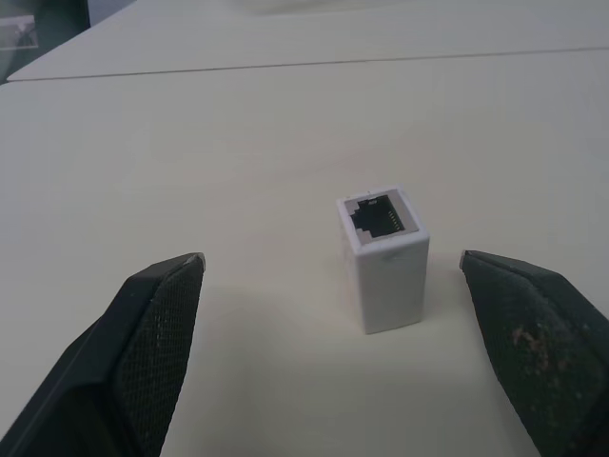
true length of the coupler	0.04 metres
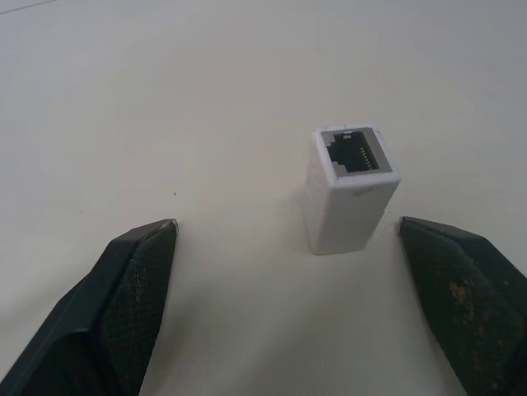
true length of the white coupler	0.04 metres
